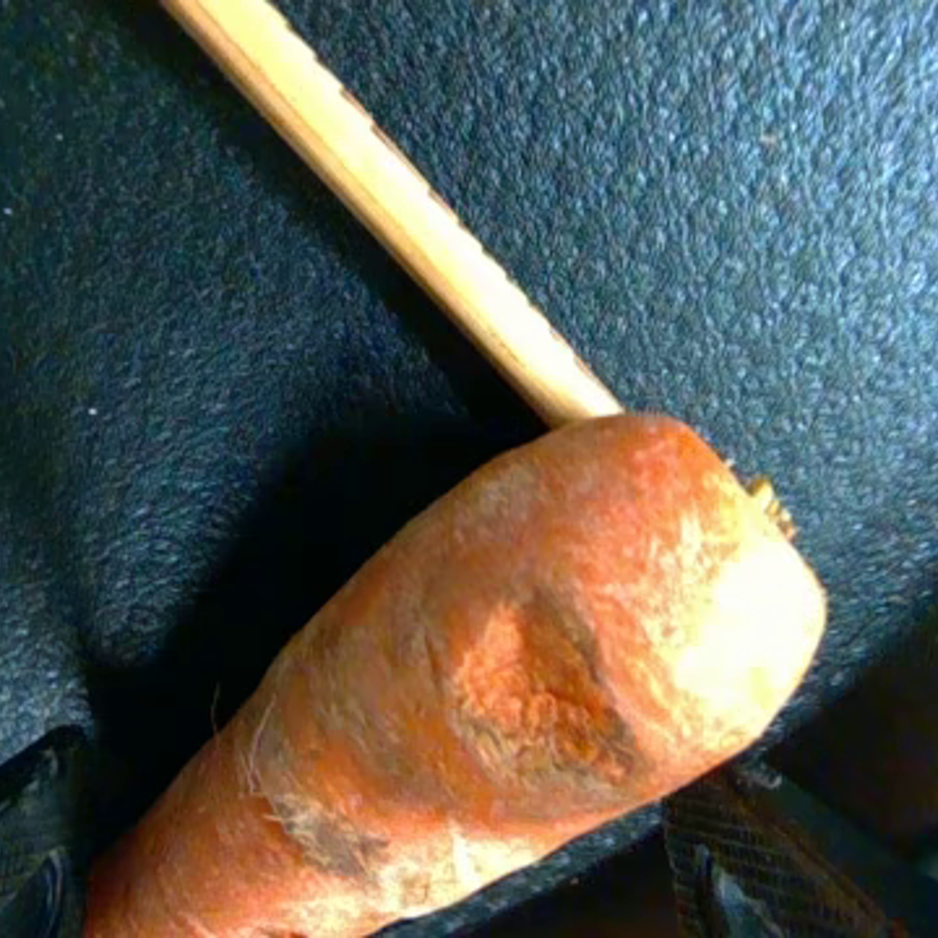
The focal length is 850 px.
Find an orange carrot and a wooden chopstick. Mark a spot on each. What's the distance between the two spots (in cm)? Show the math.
Orange carrot: pixel (556, 652), depth ≈ 6.6 cm
Wooden chopstick: pixel (538, 376), depth ≈ 8.6 cm
Gap across the image ≈ 2.4 cm
Depth gap = 8.6 − 6.6 = 2.0 cm
Straight-line distance = √(gap across the image² + depth gap²) = √(2.4² + 2.0²) = 3.1 cm
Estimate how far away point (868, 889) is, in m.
0.060
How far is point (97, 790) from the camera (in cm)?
10.6
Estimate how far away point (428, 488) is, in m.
0.094
